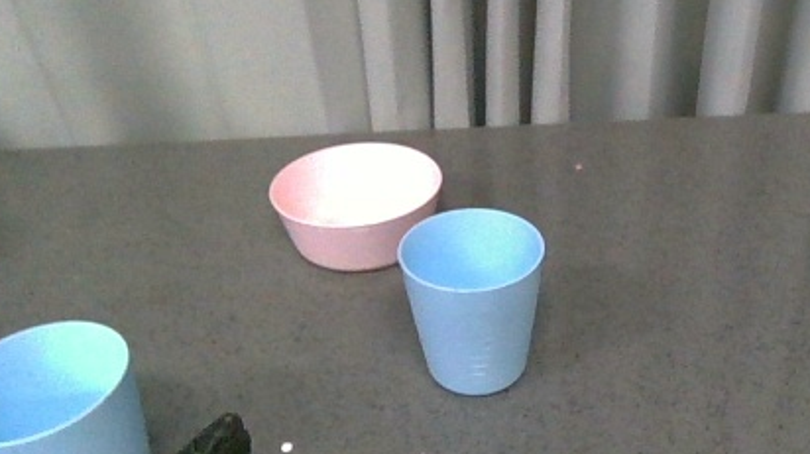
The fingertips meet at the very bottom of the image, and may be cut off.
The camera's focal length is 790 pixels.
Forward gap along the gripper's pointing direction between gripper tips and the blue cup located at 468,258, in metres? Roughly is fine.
0.31 m.
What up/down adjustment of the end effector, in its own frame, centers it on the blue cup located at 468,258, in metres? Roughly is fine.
Down 0.16 m.
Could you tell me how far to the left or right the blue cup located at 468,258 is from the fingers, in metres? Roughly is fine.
Left 0.03 m.
